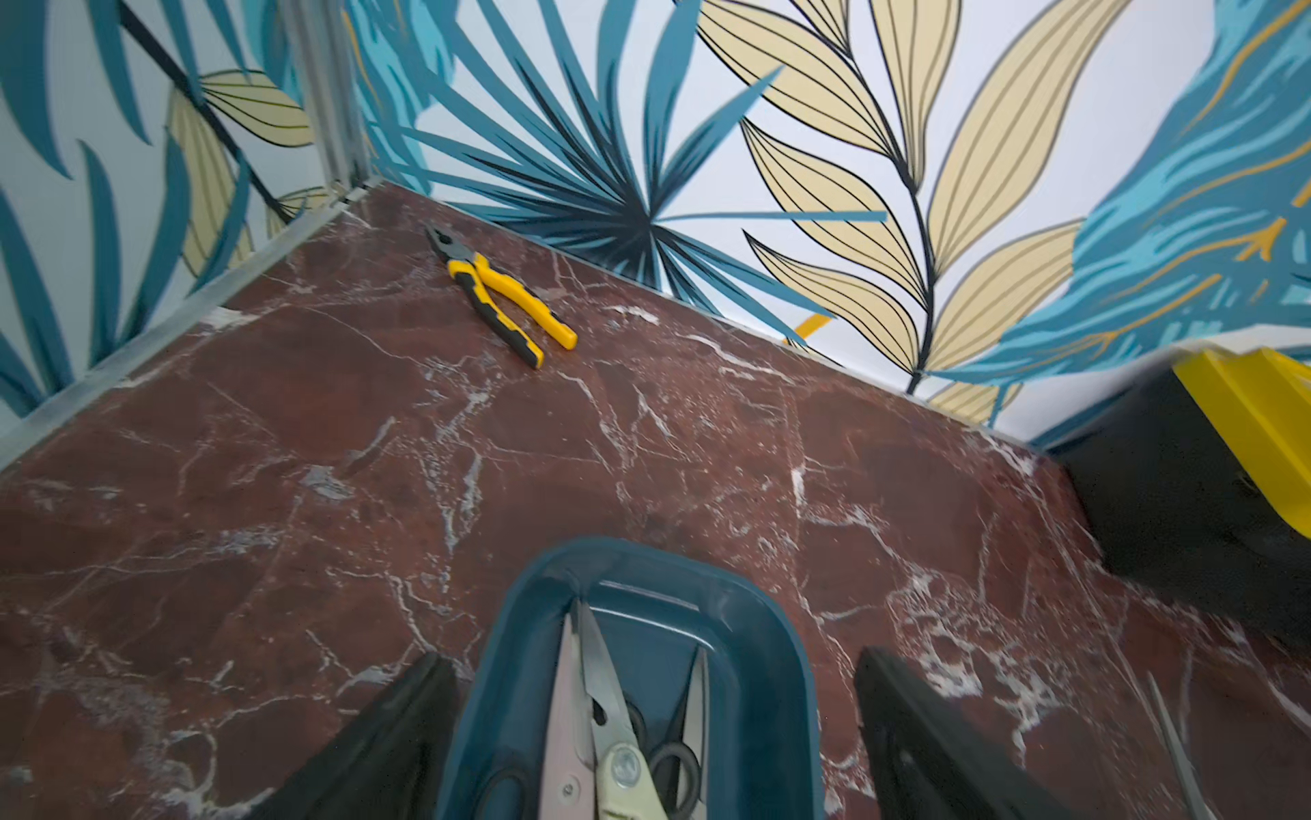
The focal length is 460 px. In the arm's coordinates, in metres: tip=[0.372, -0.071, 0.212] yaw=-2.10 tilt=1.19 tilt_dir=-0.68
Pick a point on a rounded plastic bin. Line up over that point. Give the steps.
Rounded plastic bin: pixel (666, 605)
Spot straight below the gripper: (527, 756)
Gap right in the picture ≈ 0.070 m
Gap up in the picture ≈ 0.072 m
Picture right, in the arm's axes = (cos(yaw), sin(yaw)) = (cos(-2.10), sin(-2.10)) = (-0.505, -0.863)
Picture up, in the arm's axes = (-sin(yaw), cos(yaw)) = (0.863, -0.505)
Move = gap right × picture right + gap up × picture up = 0.070 × (-0.505, -0.863) + 0.072 × (0.863, -0.505) = (0.027, -0.097) m
New position = tip + move = (0.372, -0.071) + (0.027, -0.097) = (0.399, -0.168) m
Length of the move = √(0.027² + (-0.097)²) = 0.101 m
Lined up to begin with (within 0.02 m)? 0.101 ≥ 0.02, so no
